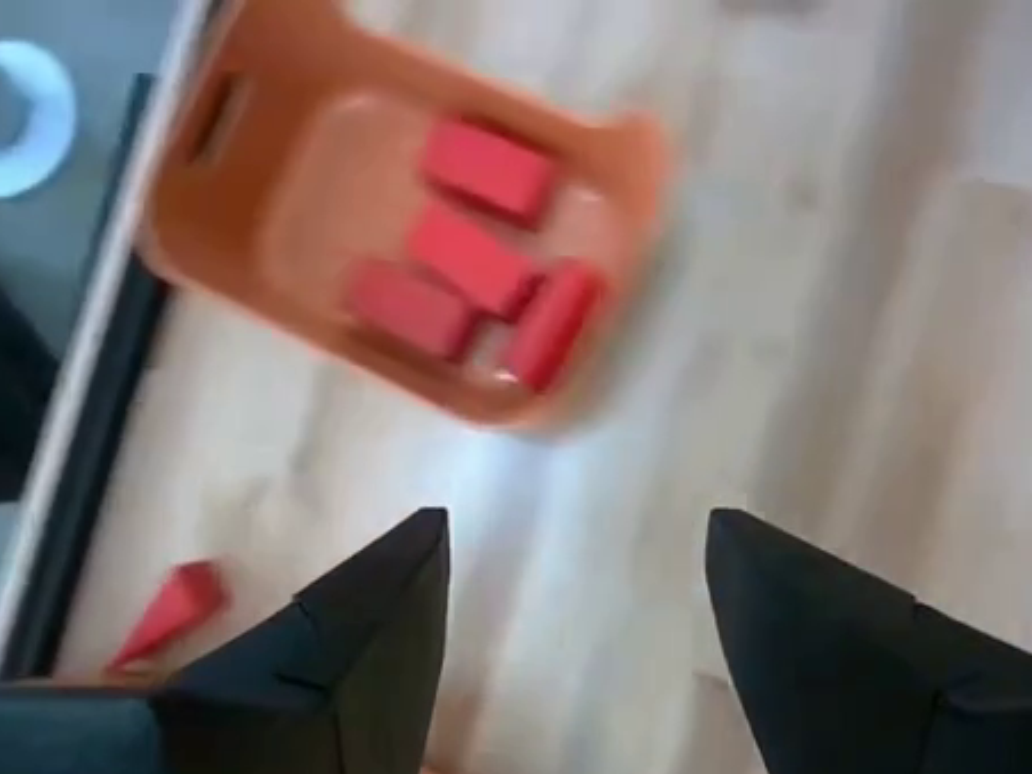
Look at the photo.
In an unaltered print of this photo, which half, left or right, should you tell a friend to check for the part of the orange bin at [288, 197]?

left

To find the orange bin at [288, 197] in a copy of this photo flipped top-to-bottom, should you look on the right or left?

left

